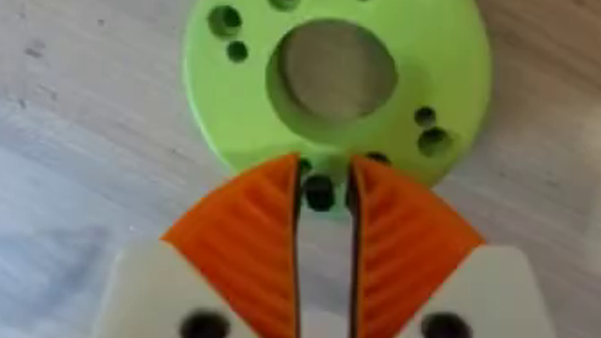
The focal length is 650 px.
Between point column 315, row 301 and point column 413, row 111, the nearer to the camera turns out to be point column 413, row 111.
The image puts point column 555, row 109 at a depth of 196 mm.
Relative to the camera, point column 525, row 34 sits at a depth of 188 mm.
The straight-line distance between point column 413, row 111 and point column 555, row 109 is 45 mm.
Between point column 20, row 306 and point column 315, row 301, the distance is 121 mm.
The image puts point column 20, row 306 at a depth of 264 mm.
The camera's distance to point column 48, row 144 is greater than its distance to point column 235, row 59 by 40 mm.
